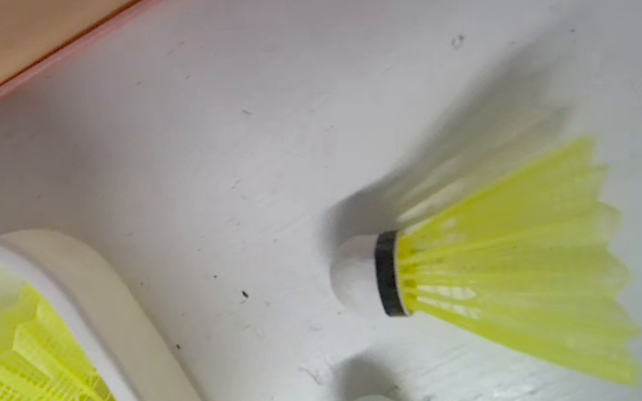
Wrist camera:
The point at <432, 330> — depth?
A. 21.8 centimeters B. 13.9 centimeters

A

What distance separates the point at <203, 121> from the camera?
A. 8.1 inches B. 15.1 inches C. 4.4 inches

A

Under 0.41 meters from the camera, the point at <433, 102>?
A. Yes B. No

A

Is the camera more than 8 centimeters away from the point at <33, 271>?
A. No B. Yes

B

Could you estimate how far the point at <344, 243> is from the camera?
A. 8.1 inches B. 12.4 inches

A

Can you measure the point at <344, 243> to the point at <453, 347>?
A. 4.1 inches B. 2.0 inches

B

